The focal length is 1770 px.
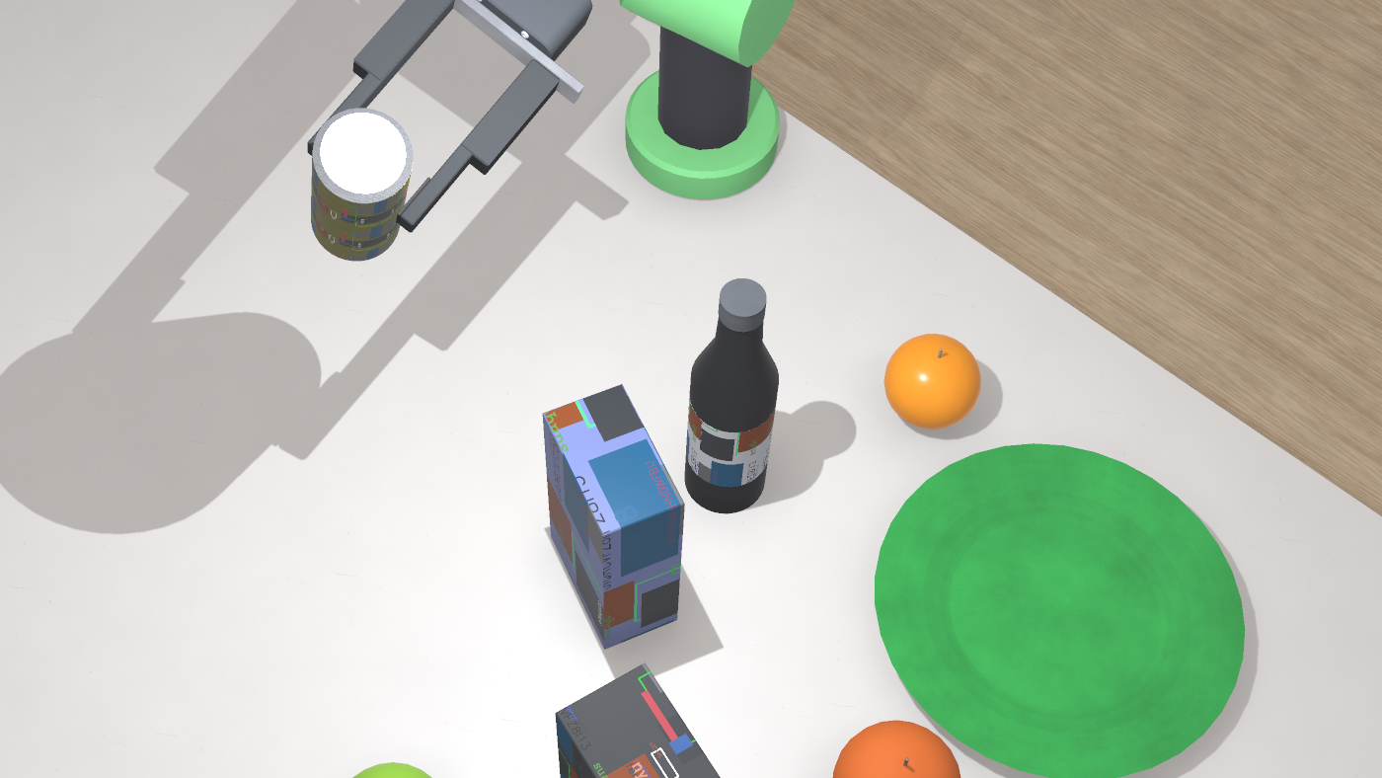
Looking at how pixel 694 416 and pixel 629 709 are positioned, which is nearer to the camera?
pixel 629 709

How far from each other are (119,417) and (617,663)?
424mm

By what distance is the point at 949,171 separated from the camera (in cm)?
243.4

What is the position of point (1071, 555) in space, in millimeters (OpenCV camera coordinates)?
(277, 121, 1288)

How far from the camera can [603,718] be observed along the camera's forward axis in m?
1.024

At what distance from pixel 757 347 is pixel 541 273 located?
313 millimetres

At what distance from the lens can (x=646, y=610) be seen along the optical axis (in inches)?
47.88

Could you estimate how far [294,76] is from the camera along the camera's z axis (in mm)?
1516

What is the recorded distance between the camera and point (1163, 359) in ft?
7.471

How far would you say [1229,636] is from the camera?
124.5 centimetres

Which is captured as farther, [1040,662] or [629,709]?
[1040,662]

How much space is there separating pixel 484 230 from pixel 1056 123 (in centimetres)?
127.8

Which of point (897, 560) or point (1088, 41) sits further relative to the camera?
point (1088, 41)

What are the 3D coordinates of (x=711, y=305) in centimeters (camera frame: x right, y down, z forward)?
(1.6, -6.6, 140.2)

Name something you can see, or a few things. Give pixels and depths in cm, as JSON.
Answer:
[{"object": "plate", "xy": [1059, 611], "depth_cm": 126.4}, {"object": "box", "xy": [614, 514], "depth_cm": 110.4}]

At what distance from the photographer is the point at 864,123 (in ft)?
8.121

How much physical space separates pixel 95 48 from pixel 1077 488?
2.968ft

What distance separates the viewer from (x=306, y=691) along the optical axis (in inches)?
47.85
